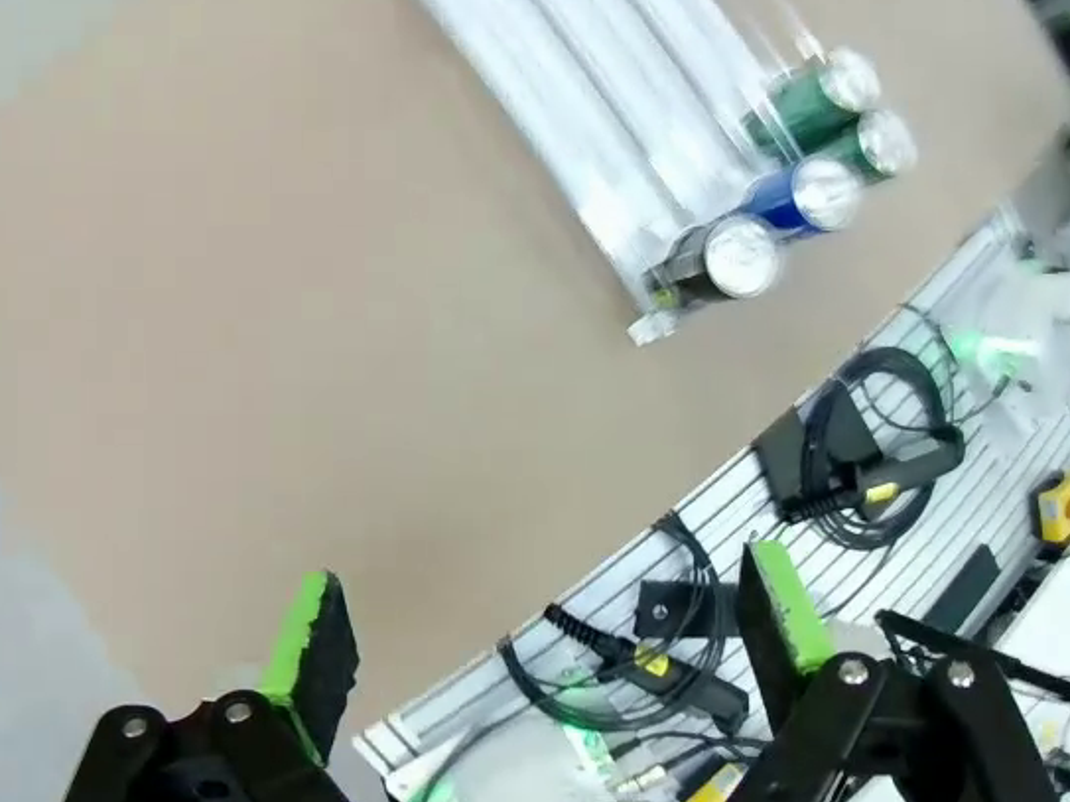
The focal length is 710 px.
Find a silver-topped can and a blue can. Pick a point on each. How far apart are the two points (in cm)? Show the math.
Silver-topped can: pixel (724, 261), depth ≈ 42.5 cm
Blue can: pixel (808, 198), depth ≈ 41.7 cm
Gap across the image ≈ 7.1 cm
Depth gap = 42.5 − 41.7 = 0.8 cm
Straight-line distance = √(gap across the image² + depth gap²) = √(7.1² + 0.8²) = 7.1 cm
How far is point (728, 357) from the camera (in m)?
0.56
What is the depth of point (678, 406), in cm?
55.3
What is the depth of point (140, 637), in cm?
49.0
